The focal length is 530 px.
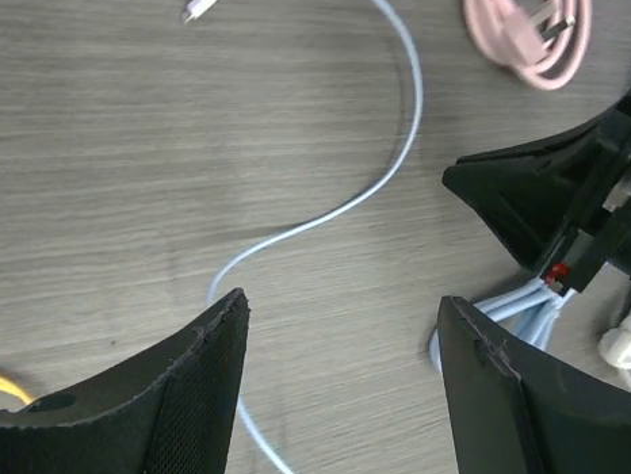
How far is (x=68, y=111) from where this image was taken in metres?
0.262

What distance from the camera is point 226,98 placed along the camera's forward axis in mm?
289

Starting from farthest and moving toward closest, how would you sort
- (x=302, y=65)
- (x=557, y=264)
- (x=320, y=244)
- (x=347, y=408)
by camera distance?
(x=347, y=408) > (x=320, y=244) > (x=302, y=65) > (x=557, y=264)

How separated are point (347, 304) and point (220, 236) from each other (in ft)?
0.304

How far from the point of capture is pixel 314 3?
0.298 metres

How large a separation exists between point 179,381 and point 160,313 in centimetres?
21.5

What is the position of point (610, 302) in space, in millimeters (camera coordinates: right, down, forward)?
(253, 56, 436)

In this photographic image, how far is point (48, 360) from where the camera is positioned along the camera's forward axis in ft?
0.910

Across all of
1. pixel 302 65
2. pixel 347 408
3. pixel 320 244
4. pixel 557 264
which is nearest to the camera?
pixel 557 264

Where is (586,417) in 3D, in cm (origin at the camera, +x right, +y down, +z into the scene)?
(3.1, 2.1, 5.8)

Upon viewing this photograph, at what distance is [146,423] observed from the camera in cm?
7.5

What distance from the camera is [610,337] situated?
1.374 ft

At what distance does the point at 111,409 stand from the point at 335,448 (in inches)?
12.15

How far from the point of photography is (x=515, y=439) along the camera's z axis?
0.265 ft

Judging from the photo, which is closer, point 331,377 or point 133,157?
point 133,157

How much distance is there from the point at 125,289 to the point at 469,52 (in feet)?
0.840

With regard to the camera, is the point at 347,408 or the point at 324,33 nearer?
the point at 324,33

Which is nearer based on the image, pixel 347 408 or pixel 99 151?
pixel 99 151

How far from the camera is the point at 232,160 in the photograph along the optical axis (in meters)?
0.296

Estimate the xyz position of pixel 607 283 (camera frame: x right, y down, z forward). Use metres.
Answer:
(0.248, 0.040, 0.431)

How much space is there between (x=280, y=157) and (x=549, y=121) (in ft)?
0.683

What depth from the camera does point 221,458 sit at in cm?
11.8

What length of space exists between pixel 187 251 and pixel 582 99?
0.309 m
